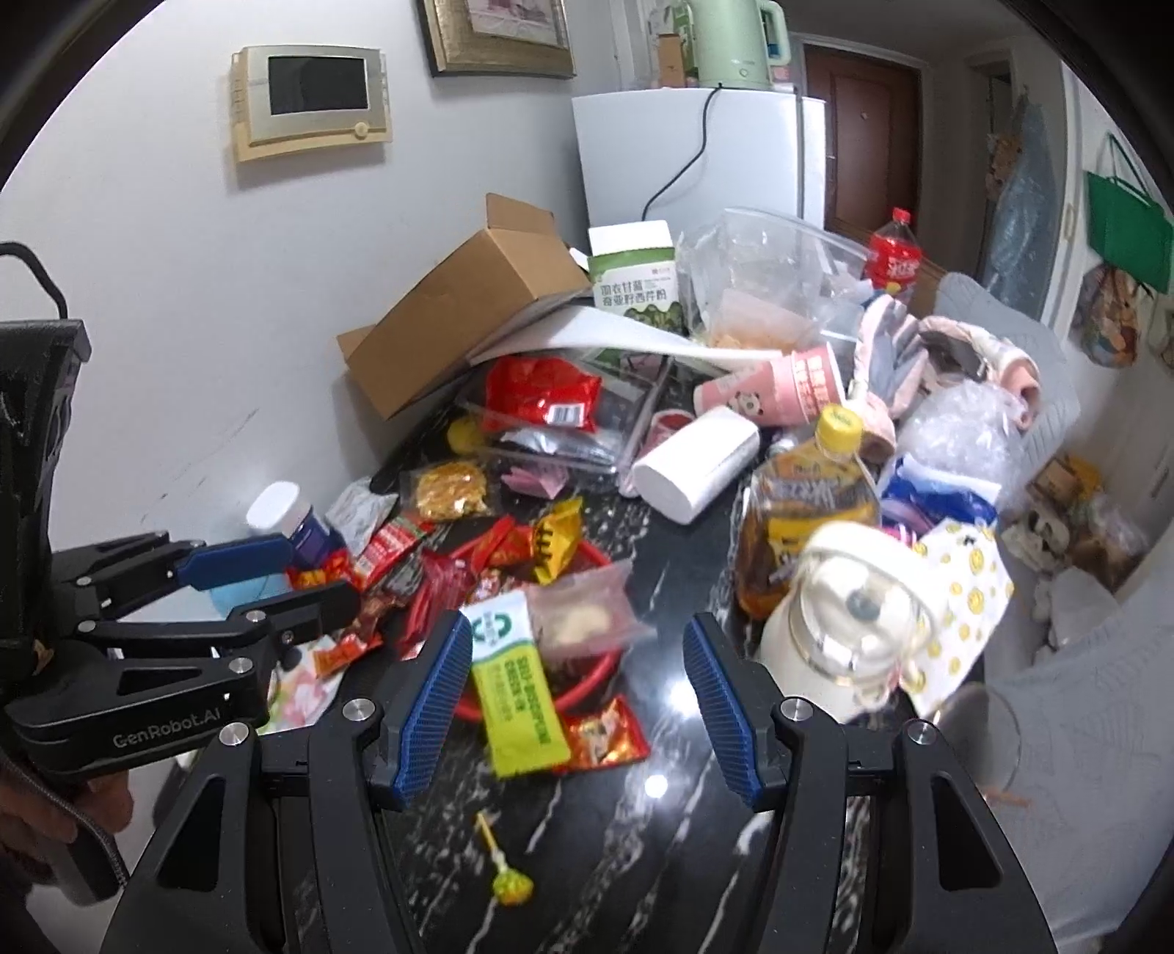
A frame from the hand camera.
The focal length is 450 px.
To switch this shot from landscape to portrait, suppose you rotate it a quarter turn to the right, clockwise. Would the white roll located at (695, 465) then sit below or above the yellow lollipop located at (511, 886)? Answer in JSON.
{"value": "below"}
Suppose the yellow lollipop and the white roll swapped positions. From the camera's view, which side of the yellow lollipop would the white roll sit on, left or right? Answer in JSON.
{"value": "left"}
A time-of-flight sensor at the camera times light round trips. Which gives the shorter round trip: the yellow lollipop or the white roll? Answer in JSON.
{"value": "the yellow lollipop"}
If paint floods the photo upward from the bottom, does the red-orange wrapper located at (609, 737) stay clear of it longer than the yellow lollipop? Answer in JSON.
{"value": "yes"}
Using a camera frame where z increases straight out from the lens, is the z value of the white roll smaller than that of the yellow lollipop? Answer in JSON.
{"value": "no"}
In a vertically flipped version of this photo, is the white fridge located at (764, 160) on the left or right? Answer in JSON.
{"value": "right"}
